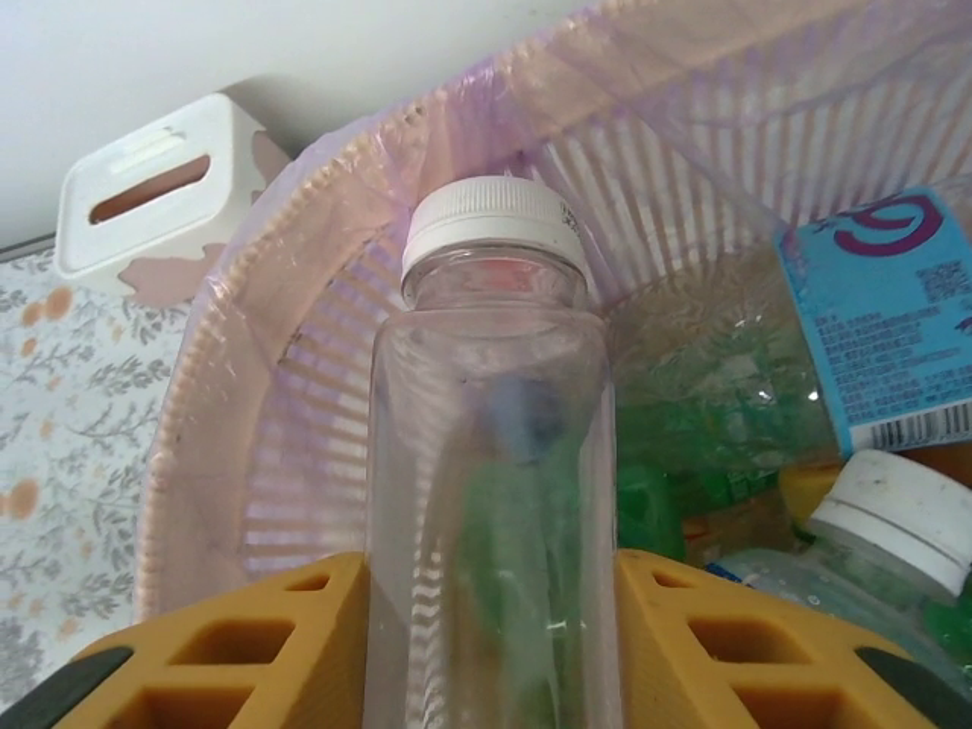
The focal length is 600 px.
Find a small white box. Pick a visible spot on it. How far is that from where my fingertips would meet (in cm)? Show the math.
Where the fingertips would meet: at (491, 581), depth ≈ 9.4 cm
Small white box: at (154, 205), depth ≈ 47.9 cm
Ahead = object depth − fingertip depth = 47.9 − 9.4 = 38.5 cm
Right of the fingertips ≈ -27.0 cm
Down from the fingertips ≈ -16.1 cm
Total distance = √(ahead² + right² + down²) = √(38.5² + (-27.0)² + (-16.1)²) = 49.7 cm
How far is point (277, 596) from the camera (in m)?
0.08
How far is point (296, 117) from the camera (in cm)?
54.4
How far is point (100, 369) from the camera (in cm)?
57.8
